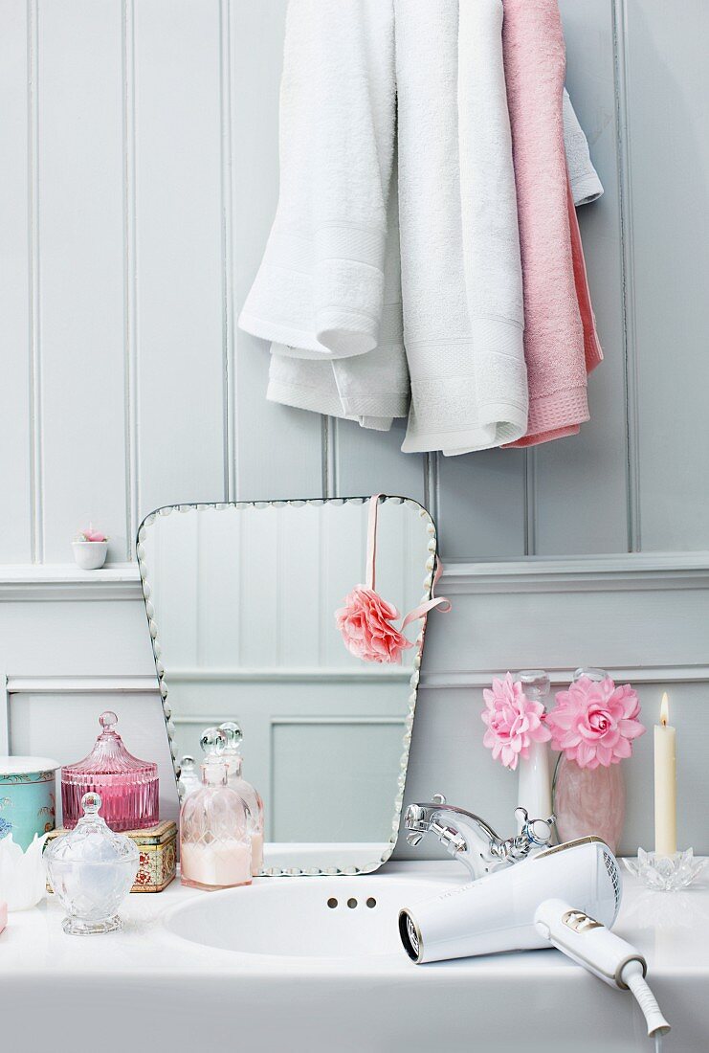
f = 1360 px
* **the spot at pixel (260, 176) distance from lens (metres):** 1.54
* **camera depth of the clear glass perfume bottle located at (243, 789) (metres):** 1.44
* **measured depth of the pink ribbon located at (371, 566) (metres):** 1.50
